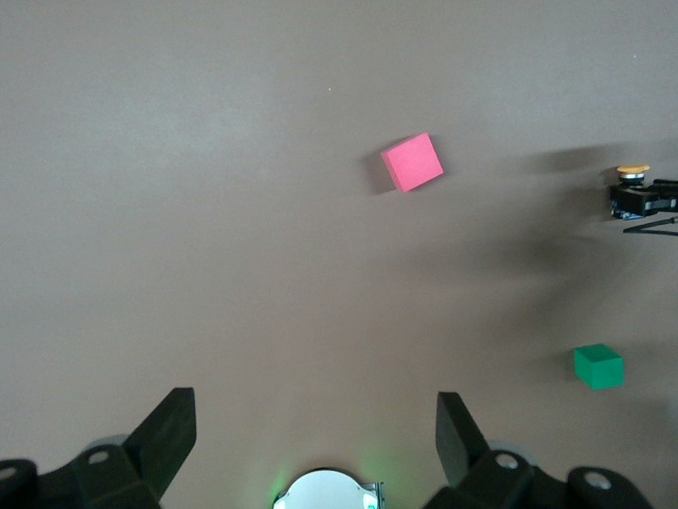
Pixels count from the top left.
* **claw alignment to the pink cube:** right by 10.4 centimetres; up by 15.4 centimetres
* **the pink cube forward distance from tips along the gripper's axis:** 39.7 centimetres
